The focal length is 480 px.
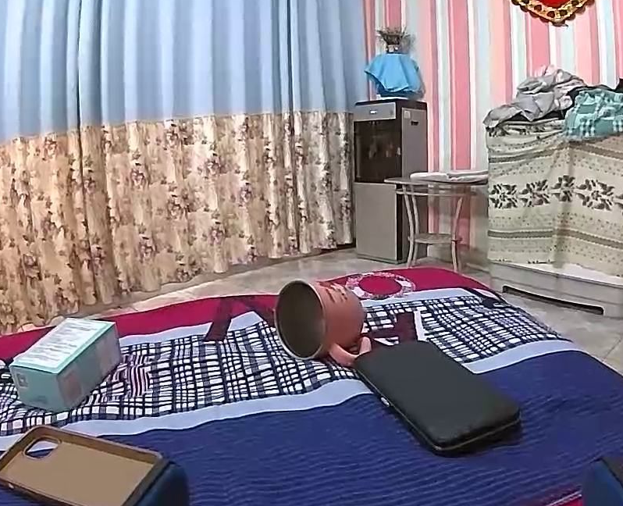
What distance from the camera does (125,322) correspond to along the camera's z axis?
1.902 ft

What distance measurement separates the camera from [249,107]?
9.243 ft

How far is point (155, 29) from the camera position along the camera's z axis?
7.774 feet

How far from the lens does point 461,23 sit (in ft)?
8.800

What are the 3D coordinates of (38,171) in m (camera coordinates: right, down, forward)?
(-1.360, -0.448, 2.108)

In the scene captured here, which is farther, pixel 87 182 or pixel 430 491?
pixel 87 182

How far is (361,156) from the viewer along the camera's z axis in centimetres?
313.5

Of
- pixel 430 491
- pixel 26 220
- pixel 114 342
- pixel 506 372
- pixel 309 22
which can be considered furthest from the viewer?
pixel 309 22

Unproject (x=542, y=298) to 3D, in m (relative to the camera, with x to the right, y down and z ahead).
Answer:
(1.101, 0.197, 2.124)

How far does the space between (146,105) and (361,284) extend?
2.206 m

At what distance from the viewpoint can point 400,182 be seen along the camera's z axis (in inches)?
109.63

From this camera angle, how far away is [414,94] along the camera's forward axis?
9.774 ft

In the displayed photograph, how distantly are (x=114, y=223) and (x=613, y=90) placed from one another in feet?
8.411

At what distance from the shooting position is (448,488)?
27.0 cm

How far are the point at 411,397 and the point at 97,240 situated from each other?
7.680ft

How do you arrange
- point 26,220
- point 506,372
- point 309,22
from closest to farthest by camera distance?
point 506,372 → point 26,220 → point 309,22

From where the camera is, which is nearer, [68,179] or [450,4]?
[68,179]

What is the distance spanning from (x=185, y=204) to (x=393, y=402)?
2.477 metres

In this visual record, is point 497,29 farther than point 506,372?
Yes

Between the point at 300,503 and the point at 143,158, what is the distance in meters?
2.471

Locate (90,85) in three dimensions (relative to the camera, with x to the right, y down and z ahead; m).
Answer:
(-1.141, -0.883, 2.194)

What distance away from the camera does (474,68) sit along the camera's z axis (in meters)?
2.687

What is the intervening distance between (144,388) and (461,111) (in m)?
2.803
